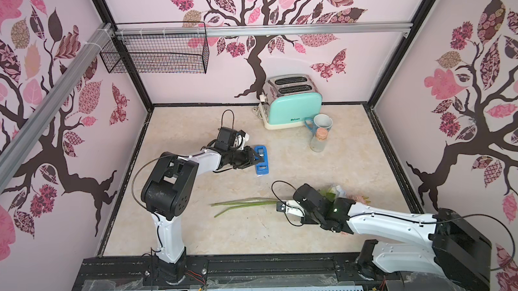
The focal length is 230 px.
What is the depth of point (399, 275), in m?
0.729
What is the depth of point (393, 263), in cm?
58.9
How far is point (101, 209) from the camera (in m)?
0.879
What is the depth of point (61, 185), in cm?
69.8
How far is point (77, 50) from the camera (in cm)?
75.8
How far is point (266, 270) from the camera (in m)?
0.765
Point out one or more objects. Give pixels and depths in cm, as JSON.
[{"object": "mint green toaster", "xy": [286, 100], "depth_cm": 100.4}, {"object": "blue floral mug", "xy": [323, 120], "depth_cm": 105.8}, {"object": "black base rail", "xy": [334, 270], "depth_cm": 75.7}, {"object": "black wire basket", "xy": [147, 49], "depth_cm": 96.3}]
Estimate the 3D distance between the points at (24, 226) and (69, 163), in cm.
19.5
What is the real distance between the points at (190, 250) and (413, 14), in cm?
121.5
